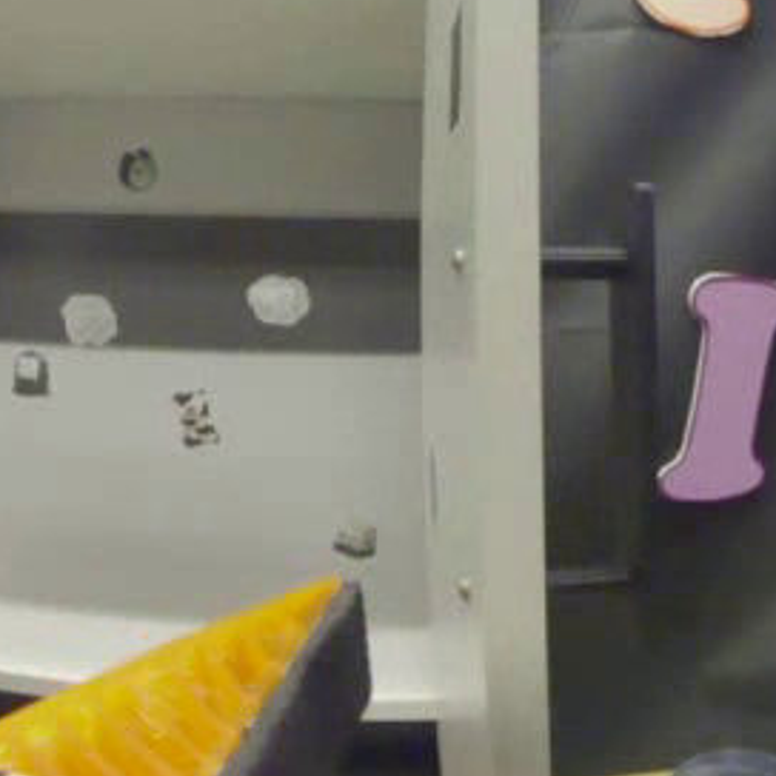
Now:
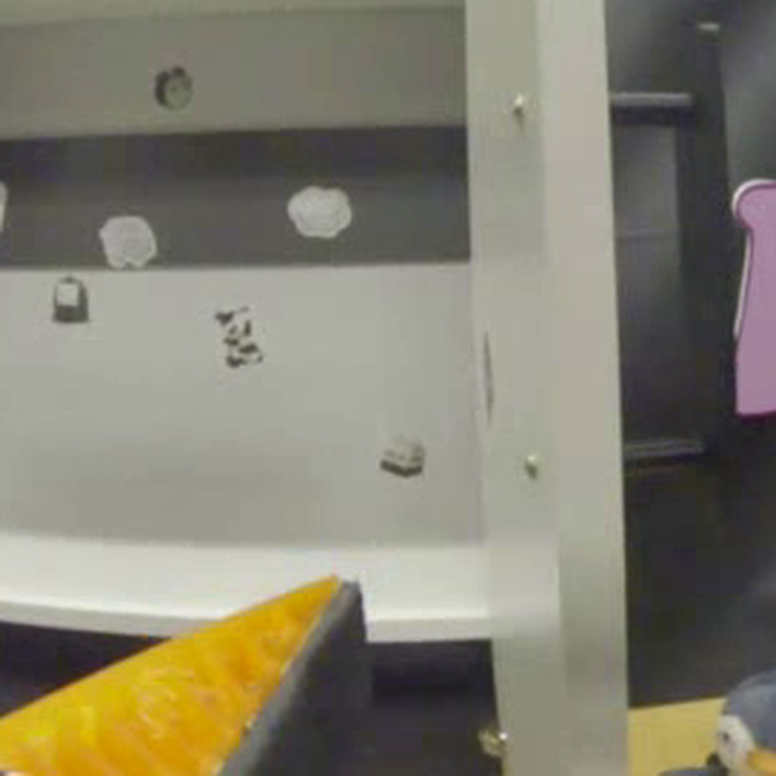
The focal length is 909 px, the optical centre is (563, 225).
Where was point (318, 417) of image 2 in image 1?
[271, 498]
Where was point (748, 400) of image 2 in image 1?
[700, 488]
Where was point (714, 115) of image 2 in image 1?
[645, 255]
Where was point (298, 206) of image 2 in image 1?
[257, 293]
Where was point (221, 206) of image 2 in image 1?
[181, 289]
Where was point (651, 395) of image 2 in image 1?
[603, 478]
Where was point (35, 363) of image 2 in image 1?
out of view
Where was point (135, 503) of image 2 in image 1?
[89, 574]
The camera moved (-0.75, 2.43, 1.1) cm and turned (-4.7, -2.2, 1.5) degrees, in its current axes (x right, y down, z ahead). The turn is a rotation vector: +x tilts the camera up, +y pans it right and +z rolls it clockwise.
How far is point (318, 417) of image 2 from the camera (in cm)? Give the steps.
In image 1: (271, 498)
Lens distortion: too large to triangulate
Estimated depth ~ 68.1 cm
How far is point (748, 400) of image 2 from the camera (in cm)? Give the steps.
In image 1: (700, 488)
Lens distortion: too large to triangulate
Estimated depth ~ 105.8 cm
